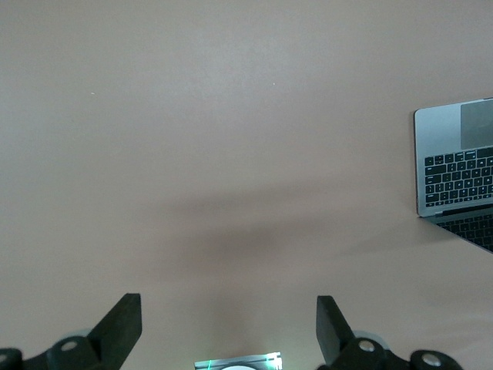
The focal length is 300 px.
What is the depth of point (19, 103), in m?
0.540
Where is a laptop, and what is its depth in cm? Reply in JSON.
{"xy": [452, 132], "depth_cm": 55.5}
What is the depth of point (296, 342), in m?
0.653
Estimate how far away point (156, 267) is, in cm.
61.3
